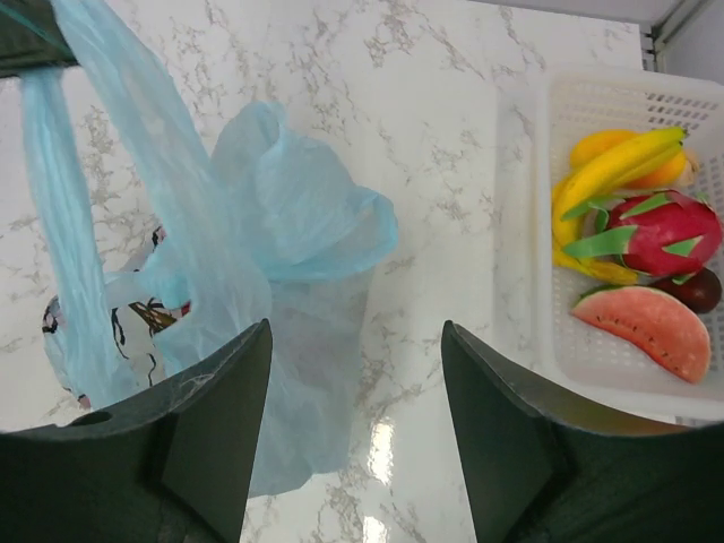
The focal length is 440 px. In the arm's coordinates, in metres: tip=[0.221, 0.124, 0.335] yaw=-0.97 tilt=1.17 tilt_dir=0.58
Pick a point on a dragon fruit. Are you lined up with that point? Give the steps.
Dragon fruit: at (664, 232)
Going straight down, the gripper lands at: (345, 385)
Error right in the image ≈ 0.313 m
Error up in the image ≈ 0.138 m
Image right, in the arm's axes = (cos(yaw), sin(yaw)) = (cos(-0.97), sin(-0.97)) = (0.565, -0.825)
Image up, in the arm's axes = (-sin(yaw), cos(yaw)) = (0.825, 0.565)
Move = error right × image right + error up × image up = 0.313 × (0.565, -0.825) + 0.138 × (0.825, 0.565) = (0.291, -0.180) m
Target = tip + move = (0.221, 0.124) + (0.291, -0.180) = (0.512, -0.056) m
Distance to move = √(0.291² + (-0.180)²) = 0.342 m
Lined up (within 0.02 m)? 0.342 ≥ 0.02, so no
